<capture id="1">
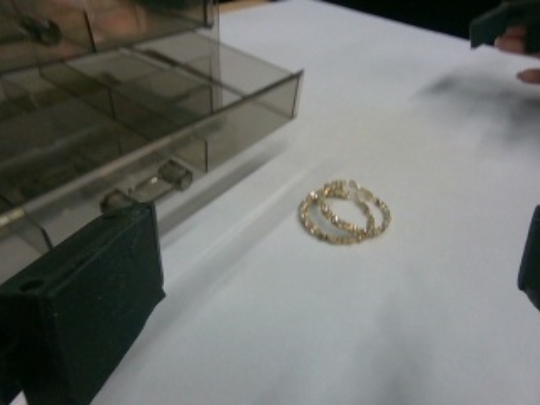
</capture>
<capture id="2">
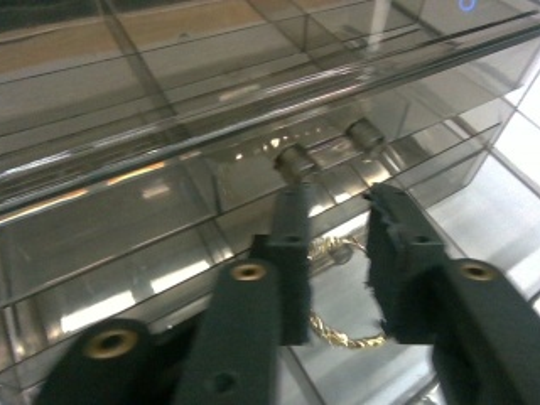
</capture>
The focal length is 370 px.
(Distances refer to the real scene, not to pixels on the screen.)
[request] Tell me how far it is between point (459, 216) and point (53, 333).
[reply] 209 millimetres
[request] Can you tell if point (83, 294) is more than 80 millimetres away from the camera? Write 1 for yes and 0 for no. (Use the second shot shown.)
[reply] 1
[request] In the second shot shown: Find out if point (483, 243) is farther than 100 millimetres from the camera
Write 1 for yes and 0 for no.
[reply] 1
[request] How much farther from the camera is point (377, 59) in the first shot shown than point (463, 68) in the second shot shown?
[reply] 294 millimetres
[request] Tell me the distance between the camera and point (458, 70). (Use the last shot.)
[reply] 122 millimetres
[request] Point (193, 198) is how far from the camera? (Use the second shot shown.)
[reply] 106 millimetres
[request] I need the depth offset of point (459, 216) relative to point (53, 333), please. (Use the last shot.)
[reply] 40 millimetres
